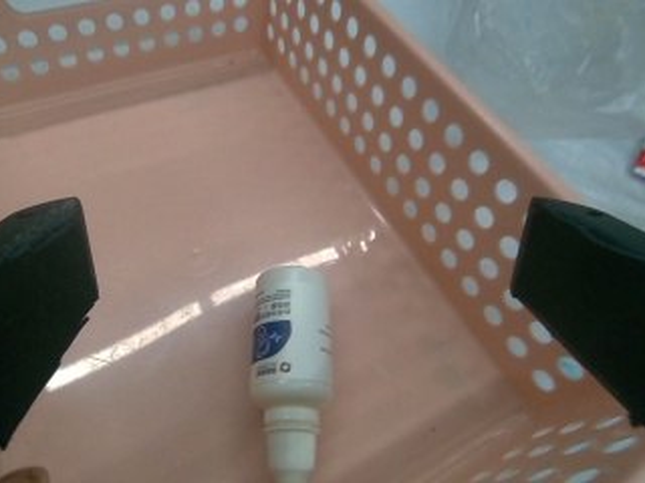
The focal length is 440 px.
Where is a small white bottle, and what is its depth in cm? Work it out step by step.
Location: (289, 341)
Edge pixels: (250, 374), (331, 374)
Size in pixels = 331 - 250 = 81 px
Physical size ≈ 2.9 cm
Depth = focal length · physical size / size in pixels = 440 · 2.9 / 81 = 15.8 cm
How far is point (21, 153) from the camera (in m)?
0.232
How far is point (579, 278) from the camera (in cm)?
7.4
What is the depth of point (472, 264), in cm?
18.2
